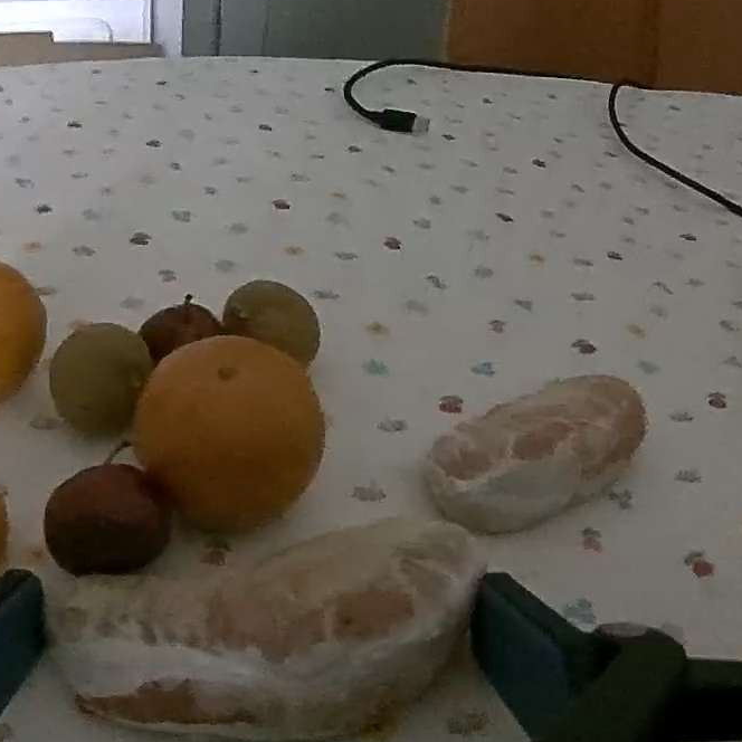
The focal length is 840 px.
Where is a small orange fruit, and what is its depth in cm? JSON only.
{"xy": [230, 427], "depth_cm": 16.5}
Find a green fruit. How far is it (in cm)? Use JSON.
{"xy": [101, 367], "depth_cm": 19.6}
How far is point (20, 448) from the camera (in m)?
0.20
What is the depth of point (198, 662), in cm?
13.6
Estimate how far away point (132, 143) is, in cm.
35.0
